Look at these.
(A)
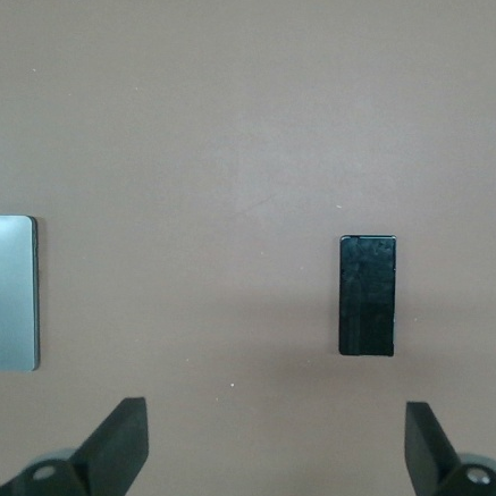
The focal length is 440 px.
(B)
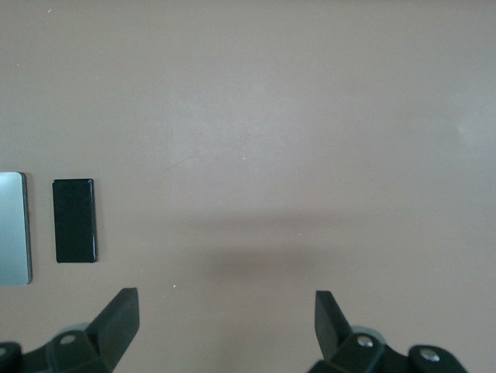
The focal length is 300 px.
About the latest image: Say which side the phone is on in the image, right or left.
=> left
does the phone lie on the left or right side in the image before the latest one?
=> right
